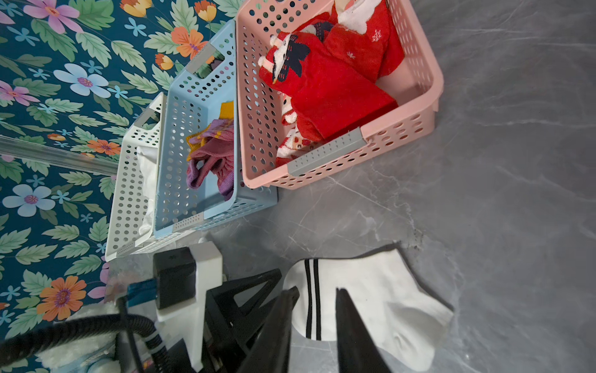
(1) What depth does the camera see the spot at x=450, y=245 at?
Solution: 19.4 cm.
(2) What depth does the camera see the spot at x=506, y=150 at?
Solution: 18.6 cm.
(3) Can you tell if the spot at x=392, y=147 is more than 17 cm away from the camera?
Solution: Yes.
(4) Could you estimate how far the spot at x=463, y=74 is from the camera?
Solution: 21.7 cm.
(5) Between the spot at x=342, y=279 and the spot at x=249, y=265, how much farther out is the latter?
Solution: 8.4 cm.
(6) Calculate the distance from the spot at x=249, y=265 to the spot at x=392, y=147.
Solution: 25.9 cm.
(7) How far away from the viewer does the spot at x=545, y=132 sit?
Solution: 17.4 cm.
